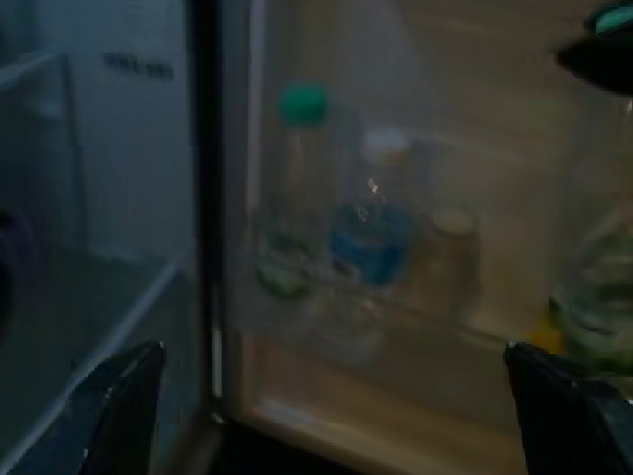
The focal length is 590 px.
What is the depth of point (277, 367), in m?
0.689
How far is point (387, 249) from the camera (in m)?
0.420
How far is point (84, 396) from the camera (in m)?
0.084
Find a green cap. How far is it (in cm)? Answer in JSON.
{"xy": [303, 104], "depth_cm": 38.8}
